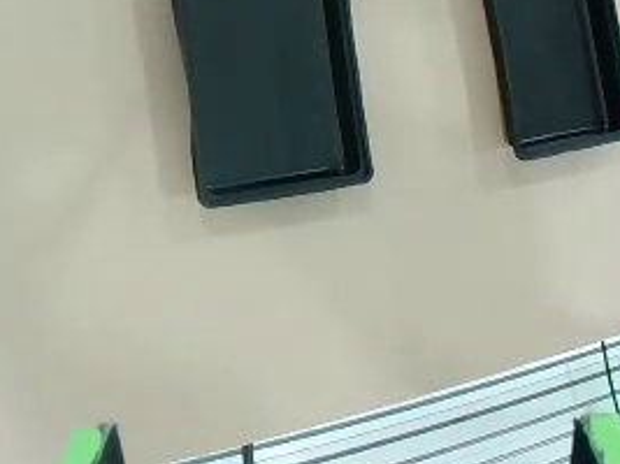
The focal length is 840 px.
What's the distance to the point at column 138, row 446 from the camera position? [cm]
62.2cm
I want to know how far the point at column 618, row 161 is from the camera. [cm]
76.1cm
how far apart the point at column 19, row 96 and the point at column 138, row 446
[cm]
27.7cm
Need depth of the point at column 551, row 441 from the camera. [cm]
91.5cm
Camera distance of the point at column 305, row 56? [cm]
64.7cm
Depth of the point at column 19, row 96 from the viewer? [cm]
57.8cm
